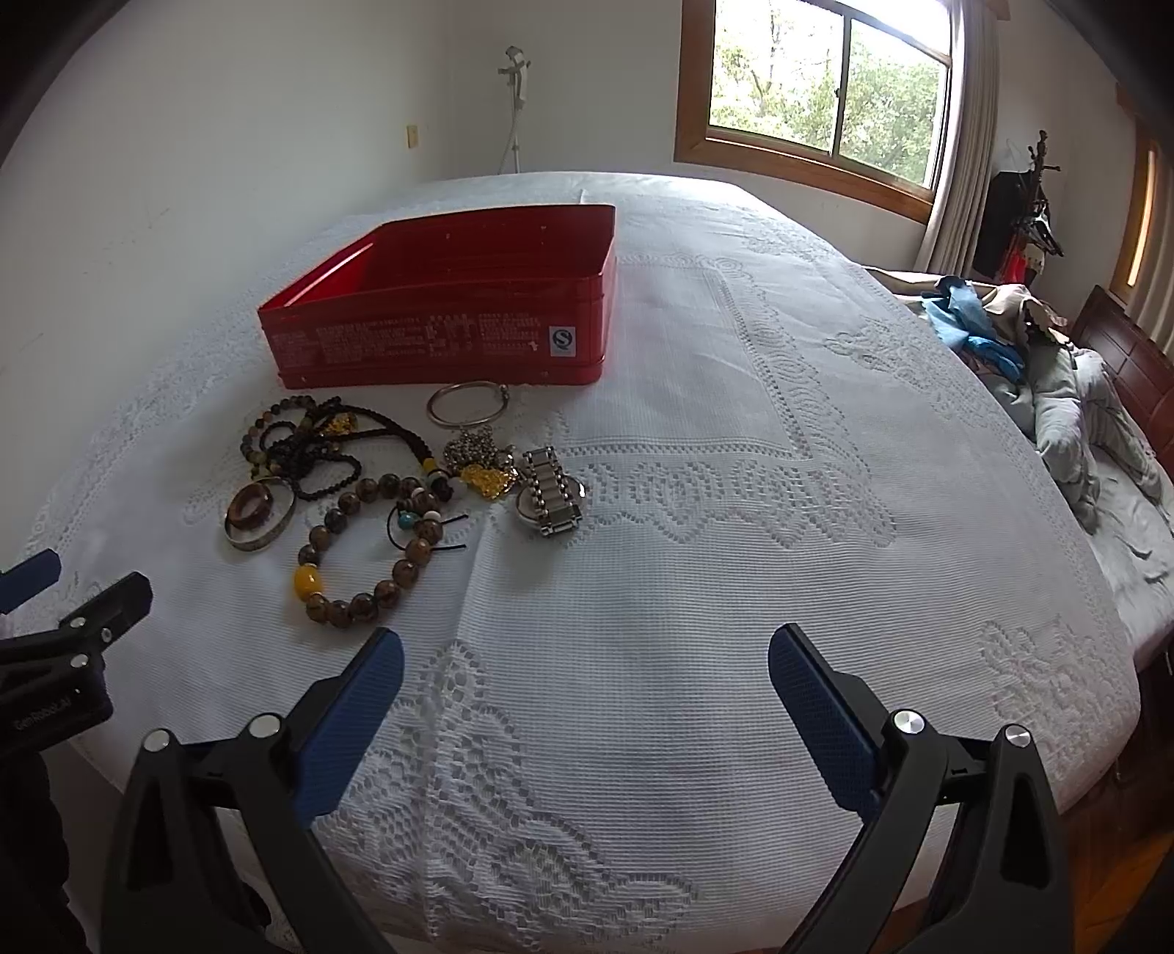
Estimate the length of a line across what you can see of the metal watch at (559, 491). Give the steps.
Real size ≈ 2.9 cm
Endpoints: (518, 491), (585, 491)
Apparent size = 585 - 518 = 67 px
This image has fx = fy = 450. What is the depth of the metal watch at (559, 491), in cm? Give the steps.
Depth = focal length × real size / apparent size = 450 × 2.9 / 67 = 19.5 cm
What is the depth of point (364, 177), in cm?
87.8
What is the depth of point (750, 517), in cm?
19.4
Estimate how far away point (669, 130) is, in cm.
146.0
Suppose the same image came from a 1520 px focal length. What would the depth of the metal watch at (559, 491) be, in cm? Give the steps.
Depth = focal length × real size / apparent size = 1520 × 2.9 / 67 = 65.8 cm
